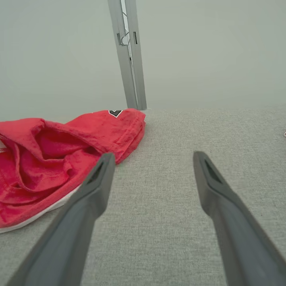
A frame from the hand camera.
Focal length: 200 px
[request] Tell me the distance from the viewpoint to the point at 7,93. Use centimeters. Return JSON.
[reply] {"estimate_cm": 80.1}
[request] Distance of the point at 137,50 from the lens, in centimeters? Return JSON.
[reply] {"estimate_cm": 64.0}
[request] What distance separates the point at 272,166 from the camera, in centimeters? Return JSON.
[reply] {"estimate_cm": 24.2}
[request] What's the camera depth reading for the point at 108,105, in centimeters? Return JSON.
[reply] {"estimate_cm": 75.9}
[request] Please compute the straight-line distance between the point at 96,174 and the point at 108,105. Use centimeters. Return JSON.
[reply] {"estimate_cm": 69.2}
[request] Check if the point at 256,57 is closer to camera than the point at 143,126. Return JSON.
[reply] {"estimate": false}
